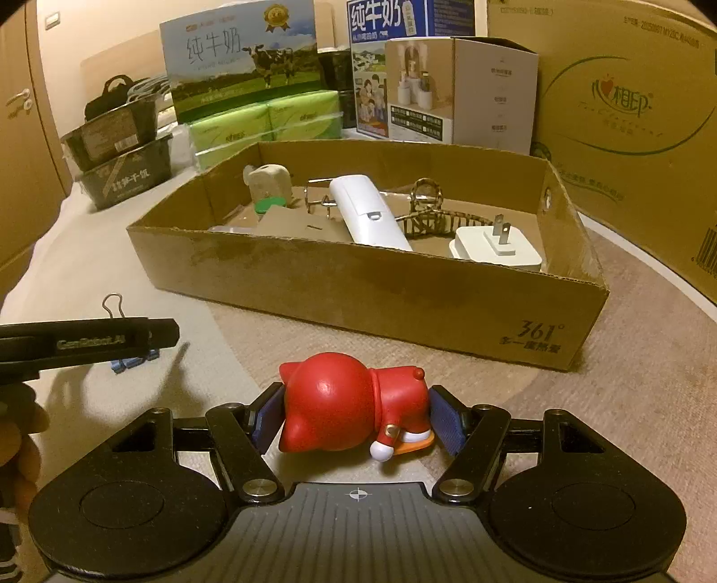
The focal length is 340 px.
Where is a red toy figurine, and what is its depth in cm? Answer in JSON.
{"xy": [337, 402], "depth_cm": 11.4}
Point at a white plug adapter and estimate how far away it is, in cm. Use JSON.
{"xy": [501, 243], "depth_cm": 21.6}
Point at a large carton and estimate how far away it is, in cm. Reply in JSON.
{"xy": [509, 314], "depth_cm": 16.0}
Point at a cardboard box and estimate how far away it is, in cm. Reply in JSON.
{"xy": [469, 92], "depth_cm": 26.4}
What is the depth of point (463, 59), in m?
0.239
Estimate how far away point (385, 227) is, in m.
0.246
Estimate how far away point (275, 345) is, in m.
0.206
